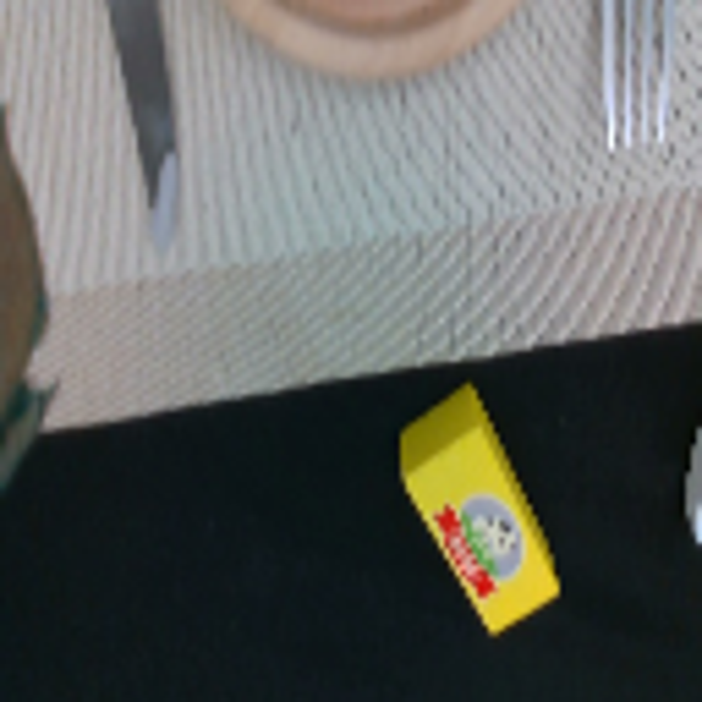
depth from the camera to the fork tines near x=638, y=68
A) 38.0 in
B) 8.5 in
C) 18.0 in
B
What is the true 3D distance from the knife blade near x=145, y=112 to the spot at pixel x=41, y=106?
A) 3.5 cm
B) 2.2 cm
A
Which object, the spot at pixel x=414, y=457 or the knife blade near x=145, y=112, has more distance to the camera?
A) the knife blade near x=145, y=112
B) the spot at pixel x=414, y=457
B
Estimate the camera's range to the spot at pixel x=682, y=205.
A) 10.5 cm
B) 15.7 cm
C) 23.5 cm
C
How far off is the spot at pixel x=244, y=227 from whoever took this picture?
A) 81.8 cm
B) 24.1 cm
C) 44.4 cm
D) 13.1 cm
B
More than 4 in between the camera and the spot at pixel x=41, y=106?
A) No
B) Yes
B
